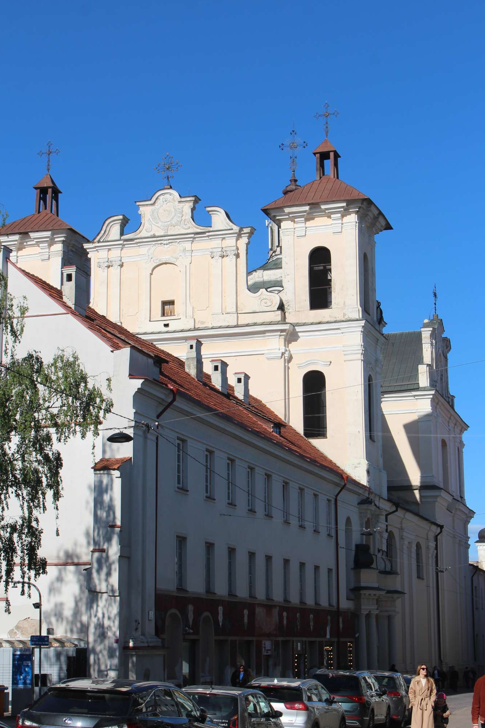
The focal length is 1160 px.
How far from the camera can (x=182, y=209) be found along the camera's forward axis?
49720 millimetres

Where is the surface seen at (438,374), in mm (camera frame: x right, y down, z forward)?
(12451, 678, 73546)

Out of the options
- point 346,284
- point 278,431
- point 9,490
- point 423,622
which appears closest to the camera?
point 9,490

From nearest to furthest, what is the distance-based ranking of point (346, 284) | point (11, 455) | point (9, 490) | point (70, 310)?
point (11, 455) < point (9, 490) < point (70, 310) < point (346, 284)

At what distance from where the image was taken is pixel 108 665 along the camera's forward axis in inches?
1014

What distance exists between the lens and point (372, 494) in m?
50.5

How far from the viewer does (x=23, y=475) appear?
66.6 feet

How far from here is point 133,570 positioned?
26847 millimetres

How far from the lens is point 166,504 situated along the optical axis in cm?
2905

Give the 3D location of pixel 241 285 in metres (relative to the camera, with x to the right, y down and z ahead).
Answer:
(-0.06, -3.34, 49.69)

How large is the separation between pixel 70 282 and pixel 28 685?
39.2ft

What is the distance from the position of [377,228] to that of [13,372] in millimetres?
36781

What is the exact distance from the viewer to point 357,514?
4889 centimetres

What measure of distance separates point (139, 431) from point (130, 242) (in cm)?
2394

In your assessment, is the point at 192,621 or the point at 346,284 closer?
the point at 192,621

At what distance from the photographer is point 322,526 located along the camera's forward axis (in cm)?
4367

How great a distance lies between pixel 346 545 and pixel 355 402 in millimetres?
6844

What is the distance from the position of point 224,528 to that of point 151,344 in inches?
330

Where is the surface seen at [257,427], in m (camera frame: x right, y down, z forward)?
(0.51, 2.13, 38.58)

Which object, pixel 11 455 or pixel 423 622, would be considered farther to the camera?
pixel 423 622

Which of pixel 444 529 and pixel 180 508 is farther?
pixel 444 529

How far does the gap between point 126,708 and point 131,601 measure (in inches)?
487

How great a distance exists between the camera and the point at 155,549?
27.8 meters
